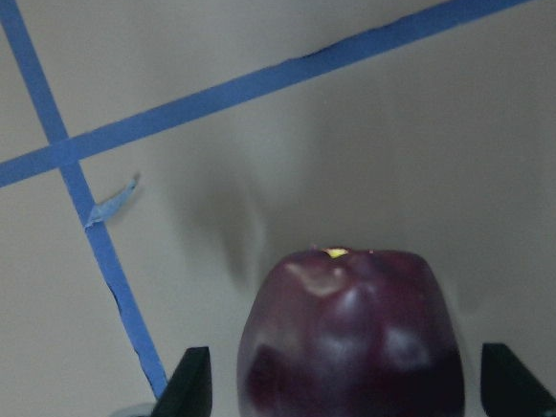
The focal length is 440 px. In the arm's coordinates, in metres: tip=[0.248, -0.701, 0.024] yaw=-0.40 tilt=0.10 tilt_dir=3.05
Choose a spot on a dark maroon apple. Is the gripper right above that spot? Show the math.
Dark maroon apple: pixel (349, 338)
Spot straight below the gripper: (343, 354)
Offset right in the picture ~ 0.003 m
Offset up in the picture ~ 0.014 m
Picture right, in the arm's axes = (cos(yaw), sin(yaw)) = (cos(-0.40), sin(-0.40)) = (0.921, -0.389)
Picture up, in the arm's axes = (-sin(yaw), cos(yaw)) = (0.389, 0.921)
Move = offset right * picture right + offset up * picture up = 0.003 * (0.921, -0.389) + 0.014 * (0.389, 0.921) = (0.008, 0.012) m
Goal = tip + move = (0.248, -0.701) + (0.008, 0.012) = (0.256, -0.689) m
Distance to move = sqrt(0.008**2 + 0.012**2) = 0.014 m
Lined up (within 0.02 m)? 0.014 < 0.02, so yes
